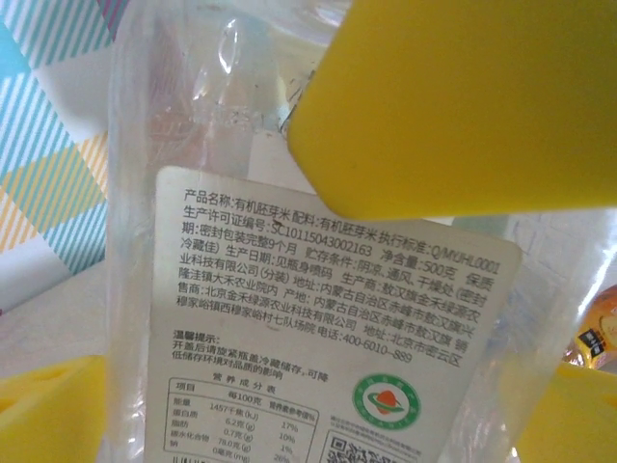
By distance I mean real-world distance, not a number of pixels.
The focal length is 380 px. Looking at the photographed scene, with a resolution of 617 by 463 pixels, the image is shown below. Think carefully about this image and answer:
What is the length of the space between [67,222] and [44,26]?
226 mm

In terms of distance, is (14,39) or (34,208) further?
(34,208)

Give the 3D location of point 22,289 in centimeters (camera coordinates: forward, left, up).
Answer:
(48.5, 36.3, -7.4)

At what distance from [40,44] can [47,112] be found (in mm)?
68

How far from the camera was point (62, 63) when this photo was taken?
15.55 inches

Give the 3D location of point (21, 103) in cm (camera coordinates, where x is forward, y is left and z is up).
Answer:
(38.8, 29.1, 13.4)

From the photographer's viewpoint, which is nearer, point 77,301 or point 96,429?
point 96,429

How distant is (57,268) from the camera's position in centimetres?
50.3

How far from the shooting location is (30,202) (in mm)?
441

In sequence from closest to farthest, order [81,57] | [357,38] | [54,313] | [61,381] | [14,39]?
[357,38] → [61,381] → [14,39] → [81,57] → [54,313]

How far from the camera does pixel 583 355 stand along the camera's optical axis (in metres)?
0.343

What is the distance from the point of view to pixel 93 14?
1.288ft

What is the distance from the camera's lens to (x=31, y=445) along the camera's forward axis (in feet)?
0.213

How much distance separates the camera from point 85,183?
1.556 ft

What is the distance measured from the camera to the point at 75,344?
1.458 feet

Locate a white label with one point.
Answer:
[328,319]

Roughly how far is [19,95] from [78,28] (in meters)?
0.091
